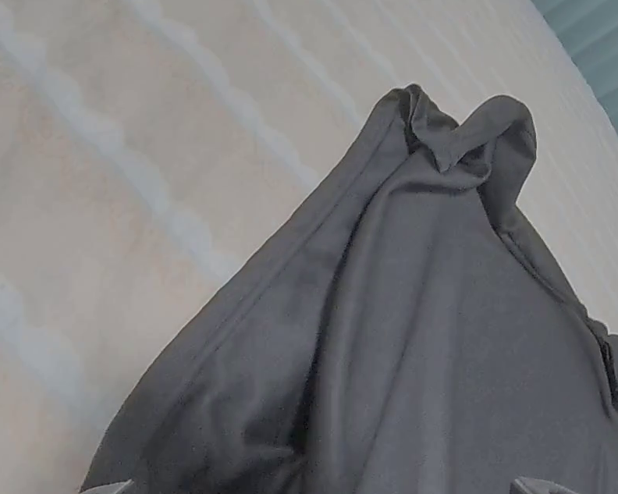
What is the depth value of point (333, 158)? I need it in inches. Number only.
9.2

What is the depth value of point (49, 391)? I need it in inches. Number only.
4.6

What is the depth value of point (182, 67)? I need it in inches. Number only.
7.8

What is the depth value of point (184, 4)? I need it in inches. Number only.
8.4

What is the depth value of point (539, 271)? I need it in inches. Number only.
12.8

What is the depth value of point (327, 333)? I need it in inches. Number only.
7.1

